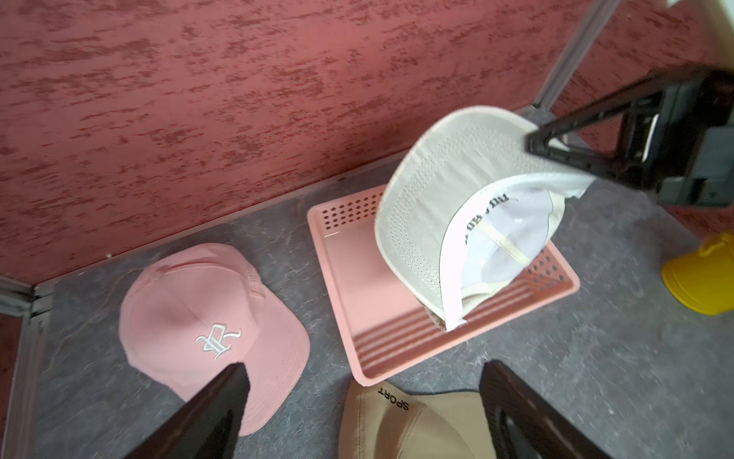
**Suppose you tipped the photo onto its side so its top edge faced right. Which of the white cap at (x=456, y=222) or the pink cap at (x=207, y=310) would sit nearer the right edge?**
the white cap

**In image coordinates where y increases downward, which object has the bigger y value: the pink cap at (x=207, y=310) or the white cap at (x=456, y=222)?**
the pink cap

